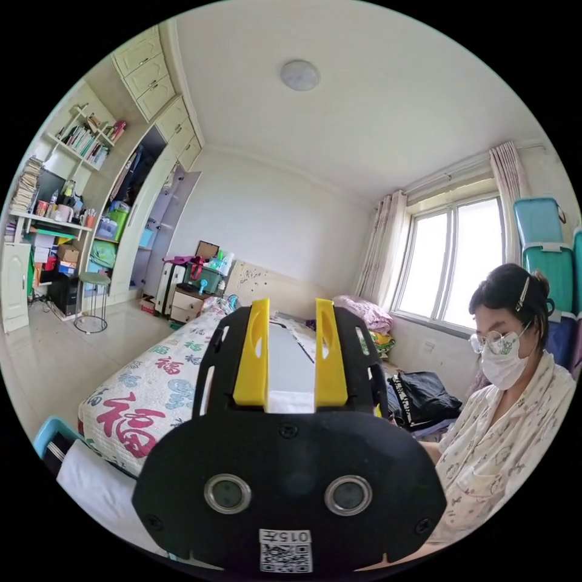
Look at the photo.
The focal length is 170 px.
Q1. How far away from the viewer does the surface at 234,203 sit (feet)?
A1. 9.3

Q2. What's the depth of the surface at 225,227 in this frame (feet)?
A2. 9.3

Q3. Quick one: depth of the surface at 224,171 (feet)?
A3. 8.9

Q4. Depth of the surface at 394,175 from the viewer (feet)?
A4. 7.2

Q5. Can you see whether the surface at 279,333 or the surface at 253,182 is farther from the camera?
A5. surface at 253,182

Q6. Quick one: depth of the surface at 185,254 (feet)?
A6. 9.0

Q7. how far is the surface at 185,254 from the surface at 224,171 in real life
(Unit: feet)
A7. 6.0

